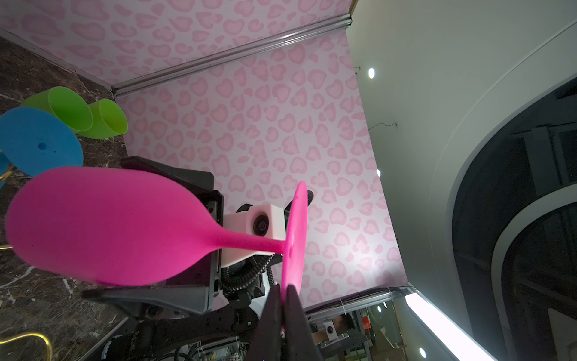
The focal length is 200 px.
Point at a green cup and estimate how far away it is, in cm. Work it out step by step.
Position in the image: (103, 128)
Opposite edges: (100, 138), (113, 101)
Size in the image = √((113 − 100)² + (138 − 101)²) = 39 px
Physical size ≈ 9.7 cm
Depth = focal length × physical size / size in the image = 200 × 9.7 / 39 = 49.7 cm
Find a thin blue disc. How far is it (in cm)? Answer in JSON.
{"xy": [41, 143], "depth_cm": 21.5}
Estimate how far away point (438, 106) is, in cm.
179.5
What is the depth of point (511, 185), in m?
1.903
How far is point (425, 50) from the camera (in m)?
1.785
